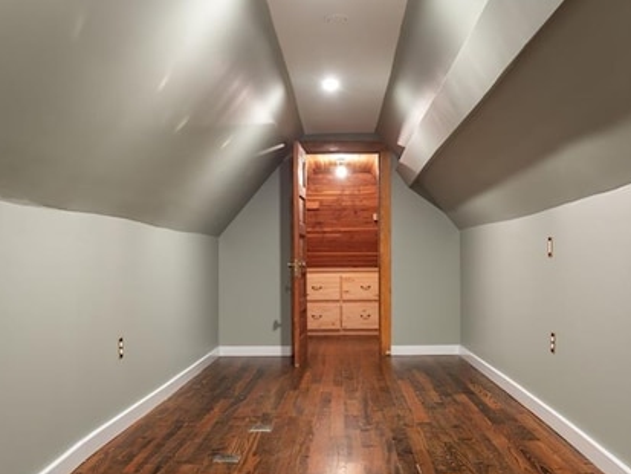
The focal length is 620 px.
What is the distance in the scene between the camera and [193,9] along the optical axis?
232 centimetres

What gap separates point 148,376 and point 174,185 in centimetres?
119

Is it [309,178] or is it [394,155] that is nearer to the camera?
[394,155]

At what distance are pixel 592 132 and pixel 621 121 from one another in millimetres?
227

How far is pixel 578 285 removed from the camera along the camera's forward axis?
9.80 feet

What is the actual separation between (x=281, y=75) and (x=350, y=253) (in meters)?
3.80

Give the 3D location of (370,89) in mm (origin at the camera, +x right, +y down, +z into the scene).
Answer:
(392, -1046, 4416)

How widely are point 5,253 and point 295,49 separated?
2054mm

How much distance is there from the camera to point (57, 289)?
8.66 feet

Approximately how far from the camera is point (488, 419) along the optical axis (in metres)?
3.53

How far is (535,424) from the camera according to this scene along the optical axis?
3.39 m

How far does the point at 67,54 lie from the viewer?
1872mm

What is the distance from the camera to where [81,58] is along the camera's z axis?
1.95 metres

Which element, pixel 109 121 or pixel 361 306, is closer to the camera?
pixel 109 121

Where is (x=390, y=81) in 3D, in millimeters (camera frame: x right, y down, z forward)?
(508, -1049, 4209)

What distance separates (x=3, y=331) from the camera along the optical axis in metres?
2.21

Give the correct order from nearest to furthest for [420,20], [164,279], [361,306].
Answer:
[420,20] < [164,279] < [361,306]

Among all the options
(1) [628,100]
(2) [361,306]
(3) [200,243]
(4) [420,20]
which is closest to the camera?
(1) [628,100]

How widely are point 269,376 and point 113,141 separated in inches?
111

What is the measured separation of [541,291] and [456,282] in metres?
2.44

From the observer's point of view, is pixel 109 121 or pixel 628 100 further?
pixel 109 121

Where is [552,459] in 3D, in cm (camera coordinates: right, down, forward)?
(108, 101, 281)

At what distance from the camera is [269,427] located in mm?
3443
